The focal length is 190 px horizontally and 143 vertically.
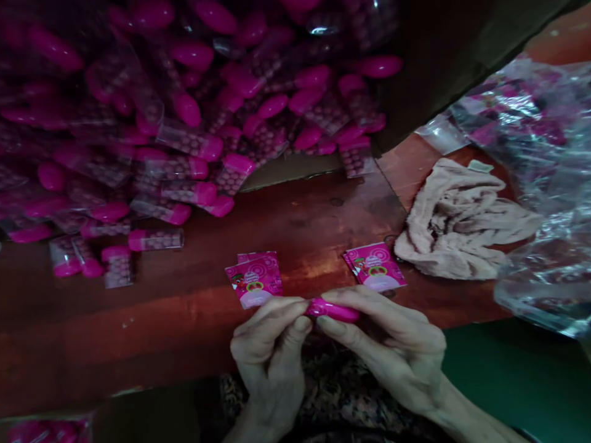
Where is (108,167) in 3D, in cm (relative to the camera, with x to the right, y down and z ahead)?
(-21.4, -8.3, 18.7)

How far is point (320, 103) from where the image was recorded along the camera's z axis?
0.233m

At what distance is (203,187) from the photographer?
0.216 m

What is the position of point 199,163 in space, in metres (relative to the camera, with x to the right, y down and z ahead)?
(-0.117, -0.094, 0.218)

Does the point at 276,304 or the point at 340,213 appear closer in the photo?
the point at 276,304

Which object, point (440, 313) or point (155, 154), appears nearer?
point (155, 154)

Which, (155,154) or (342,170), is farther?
(342,170)

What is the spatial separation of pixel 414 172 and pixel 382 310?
0.242m

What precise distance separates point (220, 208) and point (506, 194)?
351 mm

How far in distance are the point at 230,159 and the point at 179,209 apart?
109mm

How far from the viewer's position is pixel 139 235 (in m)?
0.219

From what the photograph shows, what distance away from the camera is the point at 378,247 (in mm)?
265

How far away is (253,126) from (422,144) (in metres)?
0.233

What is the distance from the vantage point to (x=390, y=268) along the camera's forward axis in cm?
25.8

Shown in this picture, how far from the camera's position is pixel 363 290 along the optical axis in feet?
0.562

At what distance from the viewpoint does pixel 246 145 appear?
0.267 m

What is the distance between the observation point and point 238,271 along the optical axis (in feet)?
0.780

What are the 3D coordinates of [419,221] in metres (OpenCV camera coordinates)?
(0.146, 0.000, 0.268)

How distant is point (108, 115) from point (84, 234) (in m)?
0.197

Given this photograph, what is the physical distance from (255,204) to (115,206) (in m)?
0.174

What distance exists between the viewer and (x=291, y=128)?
255 mm
